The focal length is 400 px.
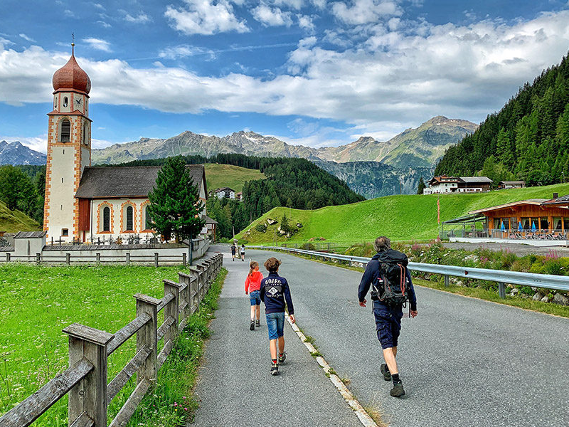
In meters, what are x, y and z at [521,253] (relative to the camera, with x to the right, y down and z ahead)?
(11.48, 1.96, 19.71)

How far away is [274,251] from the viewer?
5920 cm

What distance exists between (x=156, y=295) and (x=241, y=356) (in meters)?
7.89

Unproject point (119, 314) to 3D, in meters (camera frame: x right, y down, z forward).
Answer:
(-4.46, 2.73, 10.57)

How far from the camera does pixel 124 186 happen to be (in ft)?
168

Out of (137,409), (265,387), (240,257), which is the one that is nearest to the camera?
(137,409)

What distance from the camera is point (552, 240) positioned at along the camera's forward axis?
3559 centimetres

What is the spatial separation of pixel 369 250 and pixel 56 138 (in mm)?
43540

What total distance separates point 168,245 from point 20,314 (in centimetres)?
2046

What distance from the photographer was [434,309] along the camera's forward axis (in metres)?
10.9

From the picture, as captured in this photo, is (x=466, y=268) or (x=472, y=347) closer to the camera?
(x=472, y=347)

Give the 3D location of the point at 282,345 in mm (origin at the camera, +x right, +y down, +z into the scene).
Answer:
(-45, 2162, 6521)

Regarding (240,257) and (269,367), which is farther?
(240,257)

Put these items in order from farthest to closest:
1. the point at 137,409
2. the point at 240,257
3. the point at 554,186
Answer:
the point at 554,186 > the point at 240,257 > the point at 137,409

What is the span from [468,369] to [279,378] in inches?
110

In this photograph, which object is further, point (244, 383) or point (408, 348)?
point (408, 348)

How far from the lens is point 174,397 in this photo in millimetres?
4777

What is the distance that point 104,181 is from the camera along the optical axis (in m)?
52.3

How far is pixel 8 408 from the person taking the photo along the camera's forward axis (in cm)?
489

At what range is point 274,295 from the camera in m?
6.49

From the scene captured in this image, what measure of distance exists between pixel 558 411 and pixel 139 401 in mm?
4608

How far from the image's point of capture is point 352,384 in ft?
18.1

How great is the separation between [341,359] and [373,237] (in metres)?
71.9
